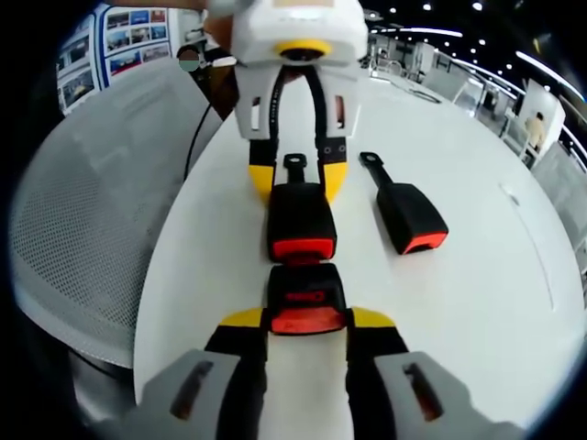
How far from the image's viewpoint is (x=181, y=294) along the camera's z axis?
133 mm

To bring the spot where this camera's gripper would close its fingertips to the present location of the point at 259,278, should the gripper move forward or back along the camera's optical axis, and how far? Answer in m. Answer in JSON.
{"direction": "forward", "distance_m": 0.020}

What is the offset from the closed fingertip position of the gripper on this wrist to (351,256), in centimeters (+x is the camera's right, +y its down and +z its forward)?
(3.9, -3.5, 3.1)

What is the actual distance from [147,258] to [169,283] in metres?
0.068

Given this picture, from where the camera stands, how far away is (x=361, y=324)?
8.5 centimetres

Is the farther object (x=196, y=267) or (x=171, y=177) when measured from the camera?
(x=171, y=177)

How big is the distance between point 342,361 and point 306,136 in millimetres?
294

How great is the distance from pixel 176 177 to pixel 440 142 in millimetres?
505

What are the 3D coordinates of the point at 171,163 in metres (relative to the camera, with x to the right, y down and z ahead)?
(-0.190, -0.089, 0.229)

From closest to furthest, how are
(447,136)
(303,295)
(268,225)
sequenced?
(303,295)
(268,225)
(447,136)

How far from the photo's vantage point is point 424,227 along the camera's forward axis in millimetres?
136

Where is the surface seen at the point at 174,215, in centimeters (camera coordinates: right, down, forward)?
(-14.2, -0.9, 18.6)

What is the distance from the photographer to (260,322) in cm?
8.9

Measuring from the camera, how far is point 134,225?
6.28 inches

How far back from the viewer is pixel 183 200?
201mm

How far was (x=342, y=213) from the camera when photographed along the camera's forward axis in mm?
186

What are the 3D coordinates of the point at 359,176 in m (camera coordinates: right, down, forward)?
(0.070, -0.057, 0.221)

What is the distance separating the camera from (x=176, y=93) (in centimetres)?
22.7

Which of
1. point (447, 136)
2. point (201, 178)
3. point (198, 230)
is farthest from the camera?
point (447, 136)

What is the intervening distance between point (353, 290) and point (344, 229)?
57 millimetres

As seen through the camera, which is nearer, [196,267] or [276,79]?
[276,79]

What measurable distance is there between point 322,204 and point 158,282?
165 mm

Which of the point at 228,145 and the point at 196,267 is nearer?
the point at 196,267

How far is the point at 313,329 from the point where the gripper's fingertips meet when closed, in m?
0.023

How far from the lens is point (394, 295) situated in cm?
13.4

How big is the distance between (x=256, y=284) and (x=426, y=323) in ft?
0.463

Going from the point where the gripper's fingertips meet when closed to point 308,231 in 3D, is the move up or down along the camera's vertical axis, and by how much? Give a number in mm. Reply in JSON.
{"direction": "up", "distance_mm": 56}
